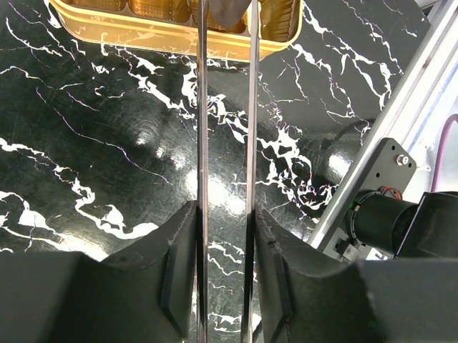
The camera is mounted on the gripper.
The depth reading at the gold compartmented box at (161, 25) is 7 in.
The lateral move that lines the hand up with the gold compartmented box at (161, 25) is 2 in left.
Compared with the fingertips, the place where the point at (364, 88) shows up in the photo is higher.
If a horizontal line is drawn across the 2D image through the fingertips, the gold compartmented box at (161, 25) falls above it.
